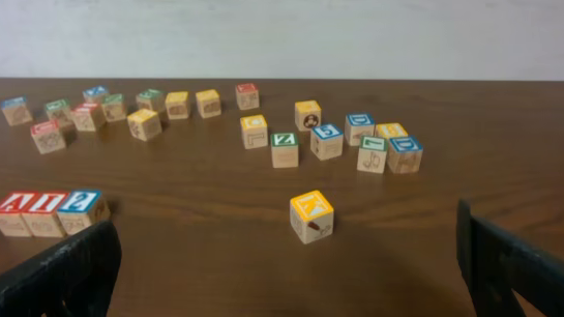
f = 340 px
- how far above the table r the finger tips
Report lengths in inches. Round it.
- ~7 in.
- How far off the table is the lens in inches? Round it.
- ~10 in.
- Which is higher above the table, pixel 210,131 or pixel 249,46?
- Pixel 249,46.
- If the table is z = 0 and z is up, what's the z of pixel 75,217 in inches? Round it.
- ~1 in.
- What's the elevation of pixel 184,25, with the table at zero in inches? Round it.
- ~4 in.
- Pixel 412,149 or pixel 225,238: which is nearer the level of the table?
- Pixel 225,238.
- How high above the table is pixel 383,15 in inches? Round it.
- ~4 in.
